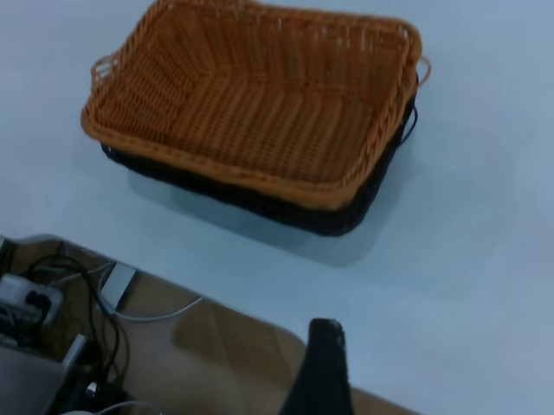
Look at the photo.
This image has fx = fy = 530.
Q: Quick one: depth of point column 248, row 197? Report lengths in centimetres. Roughly is fine.
A: In camera coordinates, point column 248, row 197 has a depth of 51 cm.
Q: Point to a power strip, then give the depth in centimetres. It may not be in the frame, in which case answer null.
A: column 43, row 303, 139 cm
Q: Find the black basket. Give the pixel, then the depth in centimetres. It may not be in the frame, in which case answer null.
A: column 321, row 215, 49 cm
Q: Give the pixel coordinates of the brown basket. It may not be in the frame, in which case answer null.
A: column 269, row 105
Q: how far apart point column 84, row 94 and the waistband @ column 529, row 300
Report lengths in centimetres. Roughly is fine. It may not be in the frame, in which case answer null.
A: null
